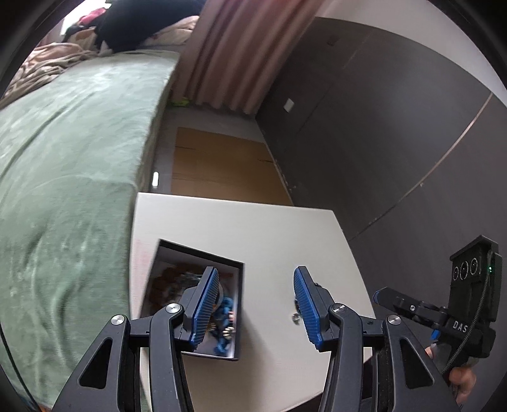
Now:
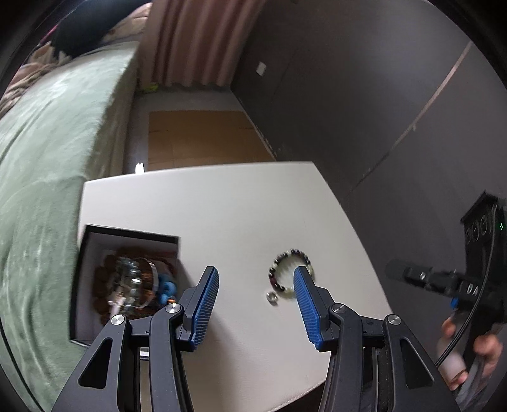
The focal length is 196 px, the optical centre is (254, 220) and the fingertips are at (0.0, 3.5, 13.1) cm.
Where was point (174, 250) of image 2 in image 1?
[230, 272]
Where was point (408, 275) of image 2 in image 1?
[399, 306]
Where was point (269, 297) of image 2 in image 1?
[294, 317]
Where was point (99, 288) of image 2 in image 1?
[156, 295]
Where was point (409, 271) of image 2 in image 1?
[400, 302]
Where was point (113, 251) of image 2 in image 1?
[173, 265]
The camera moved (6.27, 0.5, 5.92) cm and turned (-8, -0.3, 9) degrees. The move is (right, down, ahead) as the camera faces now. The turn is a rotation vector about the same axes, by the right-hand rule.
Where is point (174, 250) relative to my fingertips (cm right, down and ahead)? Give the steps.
In image 1: (230, 272)
Lens distortion: too large to triangulate
Depth ≈ 17.6 cm
Right of the camera ≈ -7.8 cm
Down from the camera ≈ 2.9 cm
From the fingertips = (right, down, depth) - fingertips = (-7.8, 2.9, 17.6) - (0.0, 3.5, 13.1) = (-7.8, -0.6, 4.5) cm
Is that point where the fingertips would close? no
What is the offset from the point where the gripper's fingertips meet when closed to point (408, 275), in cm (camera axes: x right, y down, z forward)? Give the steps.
In image 1: (399, 306)
Lens distortion: too large to triangulate
Depth ≈ 12.3 cm
Right of the camera ≈ 13.1 cm
Down from the camera ≈ 4.7 cm
From the fingertips = (right, down, depth) - fingertips = (13.1, 4.7, 12.3) - (0.0, 3.5, 13.1) = (13.1, 1.2, -0.8) cm
Is that point where the fingertips would close? no
